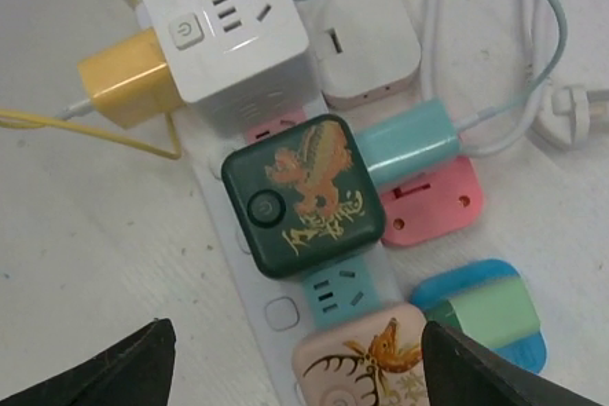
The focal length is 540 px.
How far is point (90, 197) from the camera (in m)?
0.322
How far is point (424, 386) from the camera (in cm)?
21.1
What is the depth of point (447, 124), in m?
0.233
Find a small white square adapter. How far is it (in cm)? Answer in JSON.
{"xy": [223, 15], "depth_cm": 22.8}
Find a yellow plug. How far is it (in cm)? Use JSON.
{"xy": [128, 80], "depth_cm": 24.7}
